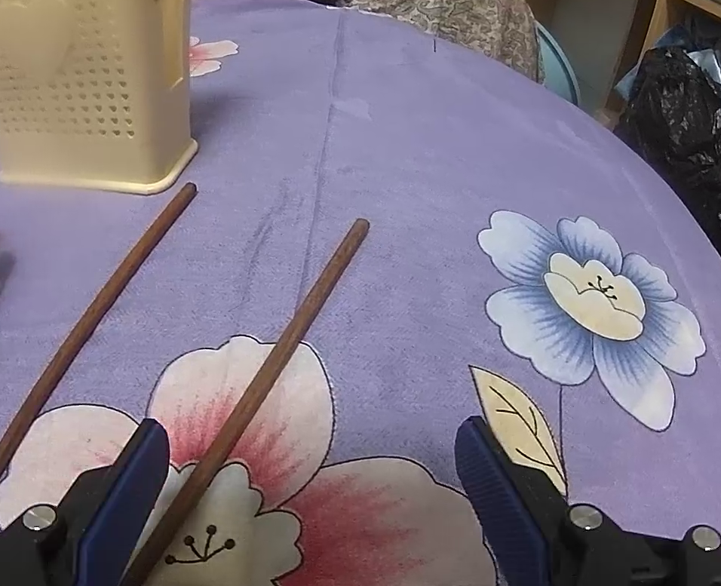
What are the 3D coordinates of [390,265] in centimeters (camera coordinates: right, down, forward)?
(1.4, -1.3, 21.7)

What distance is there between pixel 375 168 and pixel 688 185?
0.519 meters

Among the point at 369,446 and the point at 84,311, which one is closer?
the point at 369,446

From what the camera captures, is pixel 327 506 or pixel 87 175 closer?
pixel 327 506

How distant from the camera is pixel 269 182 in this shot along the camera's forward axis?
25.2 cm

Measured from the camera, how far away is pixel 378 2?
2.295 feet

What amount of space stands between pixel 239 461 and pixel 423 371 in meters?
0.077

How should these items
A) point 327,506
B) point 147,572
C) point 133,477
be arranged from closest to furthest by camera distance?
point 133,477 < point 147,572 < point 327,506

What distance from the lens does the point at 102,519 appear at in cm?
6.9

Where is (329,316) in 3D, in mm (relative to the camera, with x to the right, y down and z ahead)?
(-13, 10, 191)

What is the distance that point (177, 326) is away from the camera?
0.176 meters

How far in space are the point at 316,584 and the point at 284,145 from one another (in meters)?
0.248

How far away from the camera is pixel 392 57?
432 mm

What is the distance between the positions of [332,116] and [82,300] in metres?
0.220

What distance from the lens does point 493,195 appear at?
27.2cm

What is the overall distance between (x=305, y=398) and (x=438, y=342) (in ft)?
0.198

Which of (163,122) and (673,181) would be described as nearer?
(163,122)

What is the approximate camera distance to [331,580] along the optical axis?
119 mm

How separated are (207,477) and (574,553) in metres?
0.112

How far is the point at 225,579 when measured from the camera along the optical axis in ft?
0.373

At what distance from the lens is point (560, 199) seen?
11.12 inches

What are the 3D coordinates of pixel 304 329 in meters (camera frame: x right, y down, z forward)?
(-0.022, 0.014, 0.182)

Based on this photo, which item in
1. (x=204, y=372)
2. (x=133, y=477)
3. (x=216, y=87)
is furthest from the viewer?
(x=216, y=87)
